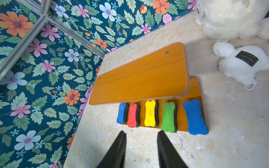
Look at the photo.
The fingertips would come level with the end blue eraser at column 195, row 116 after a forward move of 9.5 centimetres.
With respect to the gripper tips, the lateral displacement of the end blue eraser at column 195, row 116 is 12.5 centimetres right.
